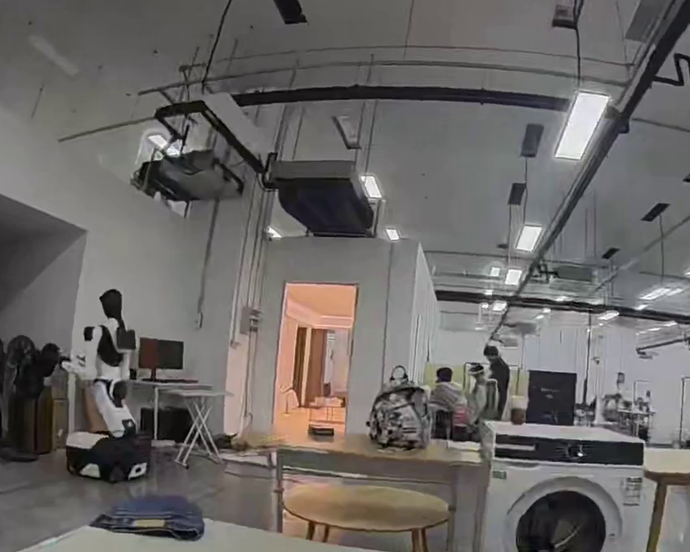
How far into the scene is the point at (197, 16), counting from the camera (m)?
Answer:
~5.56 metres
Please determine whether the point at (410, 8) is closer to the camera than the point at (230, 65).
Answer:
yep
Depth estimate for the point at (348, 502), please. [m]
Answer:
~1.92 metres
